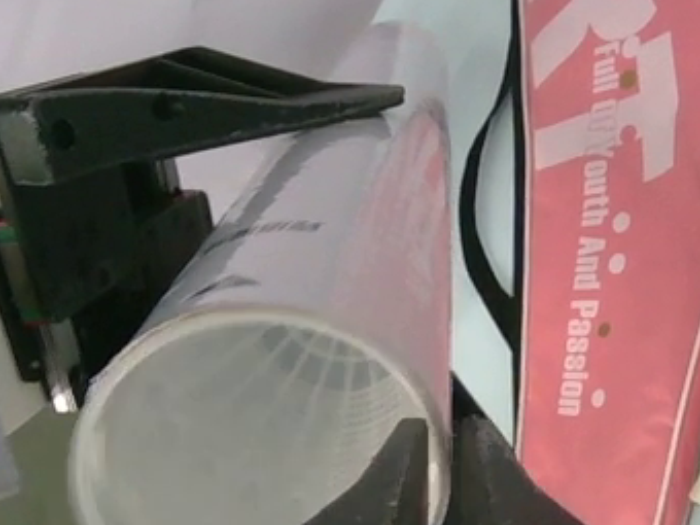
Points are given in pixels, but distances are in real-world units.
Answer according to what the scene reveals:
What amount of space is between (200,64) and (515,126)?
0.286 m

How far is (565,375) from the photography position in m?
0.453

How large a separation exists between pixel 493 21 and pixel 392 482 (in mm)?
537

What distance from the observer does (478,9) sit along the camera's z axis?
611 mm

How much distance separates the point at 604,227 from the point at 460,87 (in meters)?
0.199

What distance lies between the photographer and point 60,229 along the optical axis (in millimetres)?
237

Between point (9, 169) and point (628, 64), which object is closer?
point (9, 169)

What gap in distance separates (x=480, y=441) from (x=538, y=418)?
13.85 inches

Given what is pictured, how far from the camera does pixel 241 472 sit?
17.7cm

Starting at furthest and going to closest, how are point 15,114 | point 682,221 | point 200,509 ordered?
point 682,221 > point 15,114 > point 200,509

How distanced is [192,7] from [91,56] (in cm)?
9.5

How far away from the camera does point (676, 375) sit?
0.389 meters

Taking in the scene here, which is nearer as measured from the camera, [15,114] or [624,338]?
[15,114]

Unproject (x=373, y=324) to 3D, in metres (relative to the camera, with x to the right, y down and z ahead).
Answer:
(0.005, 0.012, 0.151)

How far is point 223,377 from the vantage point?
17.9 cm

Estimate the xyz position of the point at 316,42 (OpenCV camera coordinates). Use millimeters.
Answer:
(-30, -208, 798)

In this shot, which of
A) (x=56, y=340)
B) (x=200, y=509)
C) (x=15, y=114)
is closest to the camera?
(x=200, y=509)

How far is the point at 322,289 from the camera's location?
158 millimetres

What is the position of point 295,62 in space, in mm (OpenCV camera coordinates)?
(-49, -188, 801)

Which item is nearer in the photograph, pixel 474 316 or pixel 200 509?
pixel 200 509

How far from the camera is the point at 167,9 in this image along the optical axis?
732 mm

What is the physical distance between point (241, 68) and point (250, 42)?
50.4cm

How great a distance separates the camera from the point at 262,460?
0.179 meters
